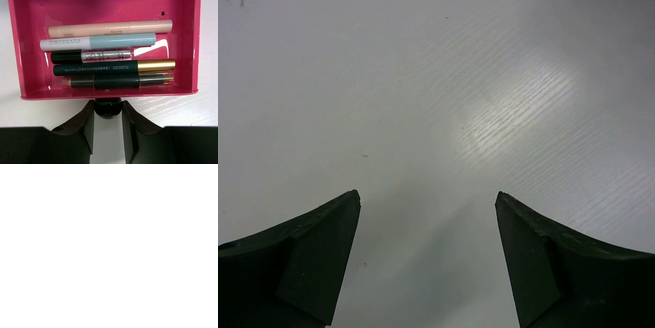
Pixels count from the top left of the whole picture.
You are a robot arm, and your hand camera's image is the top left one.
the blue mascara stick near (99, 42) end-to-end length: 0.128 m.
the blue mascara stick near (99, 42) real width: 0.014 m.
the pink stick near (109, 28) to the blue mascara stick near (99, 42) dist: 0.020 m.
